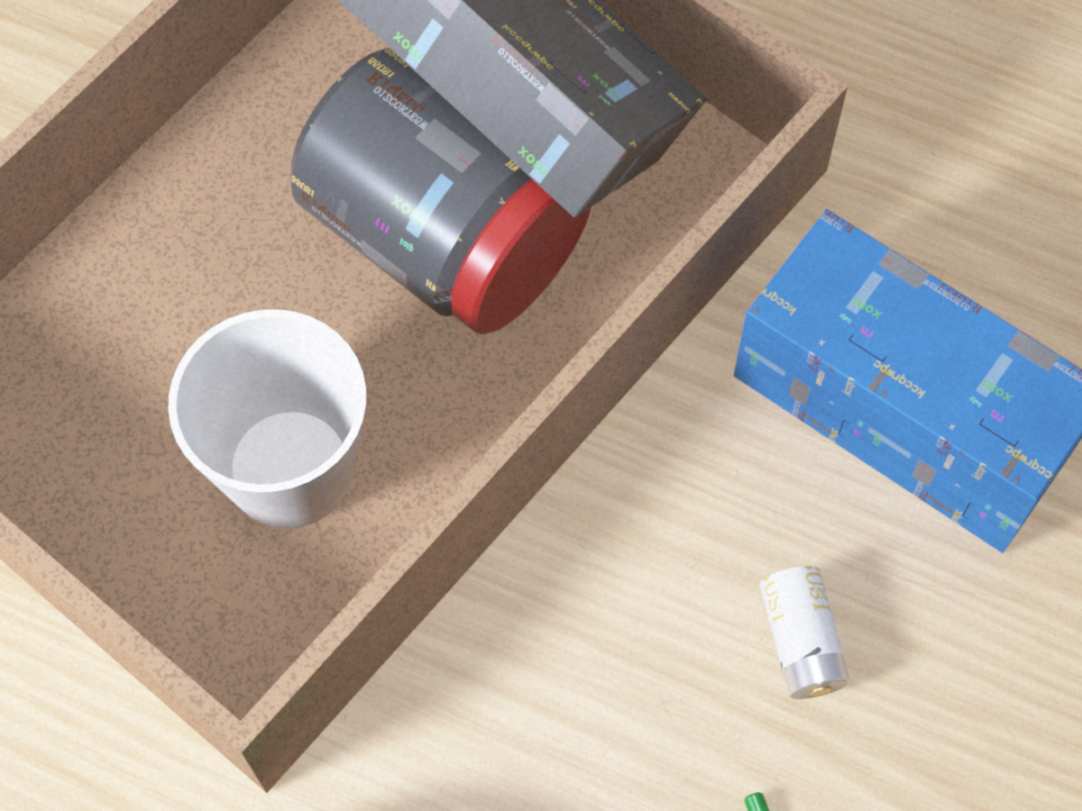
**Question:** So how far away from us is the box at (912, 378) in this picture?
[1] 854 millimetres
[2] 598 millimetres
[3] 293 millimetres
[4] 419 millimetres
**Answer:** 1

**Question:** Find the distance between the cup at (271, 414) and the spot at pixel (523, 427).
[1] 134 millimetres
[2] 66 millimetres
**Answer:** 1

**Question:** Compute the depth of the spot at pixel (738, 737) in camera coordinates.
[1] 868 millimetres
[2] 1780 millimetres
**Answer:** 1

**Question:** Please tell me the depth of the jar at (429, 195) as seen from the camera.
[1] 463 millimetres
[2] 247 millimetres
[3] 869 millimetres
**Answer:** 3

